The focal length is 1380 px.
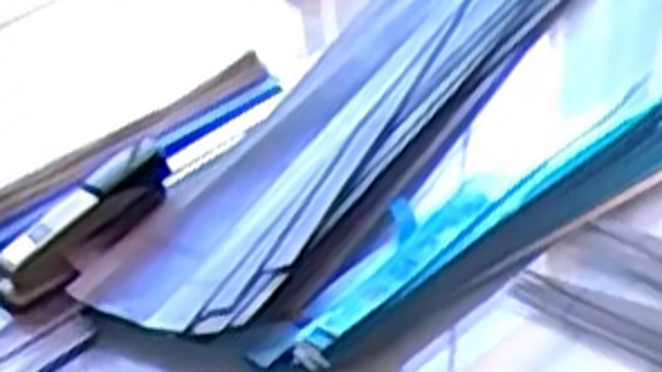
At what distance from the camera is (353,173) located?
106.1 centimetres

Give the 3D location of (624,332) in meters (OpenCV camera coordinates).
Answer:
(0.192, 0.096, 0.886)

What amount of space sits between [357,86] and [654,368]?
40.7 centimetres

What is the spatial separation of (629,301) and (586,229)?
97mm

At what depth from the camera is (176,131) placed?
113.6 cm

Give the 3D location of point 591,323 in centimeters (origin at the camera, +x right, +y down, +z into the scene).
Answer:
(17.2, 9.1, 90.1)

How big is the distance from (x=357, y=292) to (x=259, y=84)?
0.336m

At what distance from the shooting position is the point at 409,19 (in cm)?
127.2

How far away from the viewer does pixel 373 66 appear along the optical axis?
119.8 cm

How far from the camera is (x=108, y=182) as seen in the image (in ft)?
3.393

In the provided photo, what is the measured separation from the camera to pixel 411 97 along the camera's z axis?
3.819ft

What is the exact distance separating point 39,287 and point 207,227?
0.128m

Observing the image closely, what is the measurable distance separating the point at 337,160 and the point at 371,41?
0.638 ft

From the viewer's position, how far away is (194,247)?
3.184 ft

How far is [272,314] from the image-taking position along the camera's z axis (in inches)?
36.11

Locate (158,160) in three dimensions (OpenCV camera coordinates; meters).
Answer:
(-0.133, -0.019, 1.087)

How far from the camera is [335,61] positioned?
121.2 cm

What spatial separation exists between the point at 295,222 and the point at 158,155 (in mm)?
148
